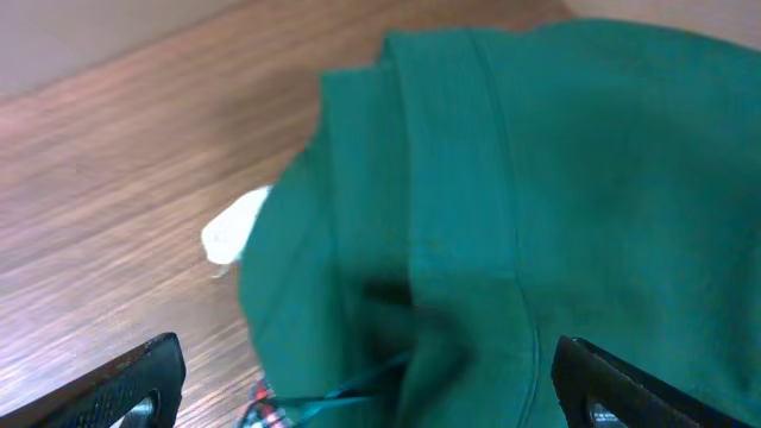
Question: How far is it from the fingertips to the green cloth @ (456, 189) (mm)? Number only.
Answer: 89

